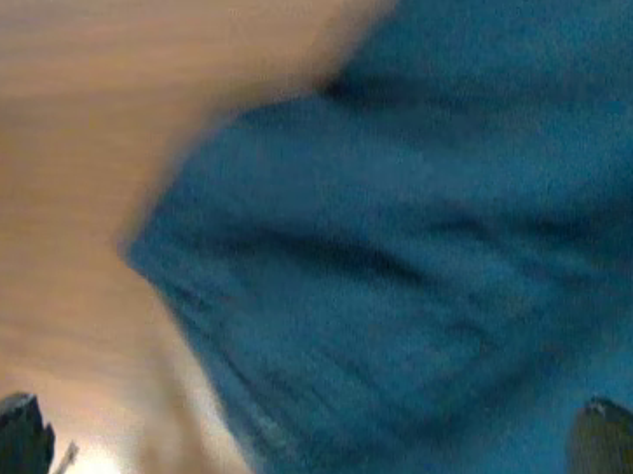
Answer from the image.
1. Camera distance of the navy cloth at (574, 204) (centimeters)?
29.0
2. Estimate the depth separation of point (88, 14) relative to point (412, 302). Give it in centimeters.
20.9
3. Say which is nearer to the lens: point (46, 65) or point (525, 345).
point (525, 345)
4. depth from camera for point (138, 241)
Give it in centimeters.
45.0
